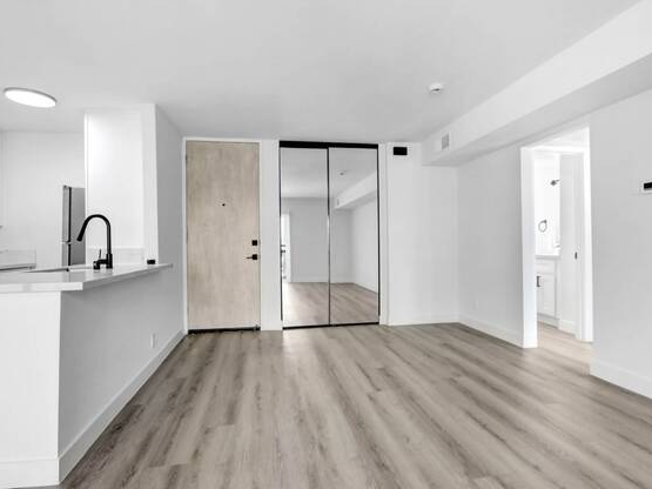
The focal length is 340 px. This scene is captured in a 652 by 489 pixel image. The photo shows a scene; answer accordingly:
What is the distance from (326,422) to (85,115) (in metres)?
3.56

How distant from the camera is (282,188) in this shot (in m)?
4.90

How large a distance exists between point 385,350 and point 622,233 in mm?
2304

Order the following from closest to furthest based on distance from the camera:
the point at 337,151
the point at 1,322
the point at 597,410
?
the point at 1,322
the point at 597,410
the point at 337,151

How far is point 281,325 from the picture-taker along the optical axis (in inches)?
183

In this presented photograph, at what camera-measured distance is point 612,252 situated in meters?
2.81

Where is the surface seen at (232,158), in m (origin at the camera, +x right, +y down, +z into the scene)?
(-1.25, -1.15, 4.58)

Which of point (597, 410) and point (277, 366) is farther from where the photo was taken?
point (277, 366)

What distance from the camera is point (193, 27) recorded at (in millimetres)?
2175

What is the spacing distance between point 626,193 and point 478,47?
1.63 metres

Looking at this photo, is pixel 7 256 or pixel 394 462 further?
pixel 7 256

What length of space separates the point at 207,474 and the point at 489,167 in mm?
4241

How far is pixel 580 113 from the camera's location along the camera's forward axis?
2.92 meters

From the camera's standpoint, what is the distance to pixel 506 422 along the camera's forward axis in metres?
2.18

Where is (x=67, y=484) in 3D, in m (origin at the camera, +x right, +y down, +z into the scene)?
(-1.24, 1.15, 1.64)

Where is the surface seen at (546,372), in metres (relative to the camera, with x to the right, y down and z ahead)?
(1.96, 1.13, 3.06)

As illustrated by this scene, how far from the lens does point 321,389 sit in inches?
106

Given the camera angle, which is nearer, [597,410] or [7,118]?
[597,410]

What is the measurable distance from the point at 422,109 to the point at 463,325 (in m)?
2.94

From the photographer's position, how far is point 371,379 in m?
2.91

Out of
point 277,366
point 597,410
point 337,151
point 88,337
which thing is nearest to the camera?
point 88,337

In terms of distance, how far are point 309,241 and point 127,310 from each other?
3214 mm

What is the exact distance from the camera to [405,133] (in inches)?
174
